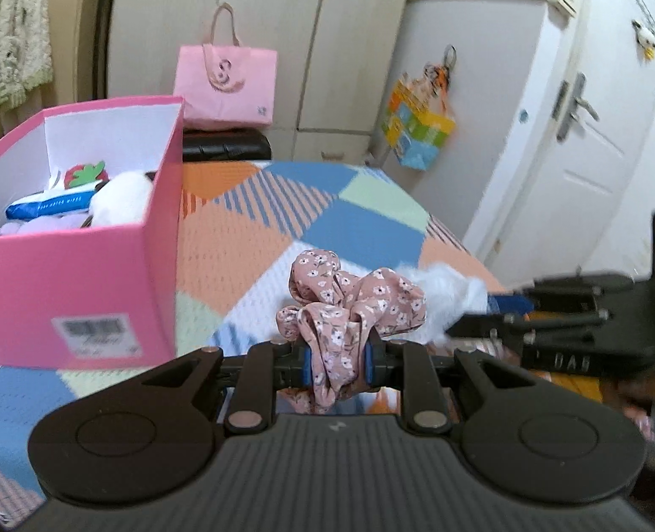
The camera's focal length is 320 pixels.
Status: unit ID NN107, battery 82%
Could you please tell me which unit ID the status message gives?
The unit ID is NN107.

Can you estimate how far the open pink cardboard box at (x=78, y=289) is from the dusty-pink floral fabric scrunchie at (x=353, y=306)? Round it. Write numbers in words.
Thirteen centimetres

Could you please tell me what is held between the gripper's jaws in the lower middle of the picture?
It is a scrunchie with a small floral-looking print.

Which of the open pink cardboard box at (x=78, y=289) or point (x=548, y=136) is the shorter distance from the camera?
The open pink cardboard box at (x=78, y=289)

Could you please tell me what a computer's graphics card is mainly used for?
A graphics card mainly processes and produces the images shown on a display.

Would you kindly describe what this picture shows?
A black gripper holds a pink patterned scrunchie over a surface with a colourful geometric cover, with an open pink box on the left, a pink bag and cabinets behind, and a white door and another black gripper on the right.

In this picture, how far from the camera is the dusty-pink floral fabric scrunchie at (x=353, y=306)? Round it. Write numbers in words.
Thirteen centimetres

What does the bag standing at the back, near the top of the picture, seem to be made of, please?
It seems to be made of a smooth, leather-like material.

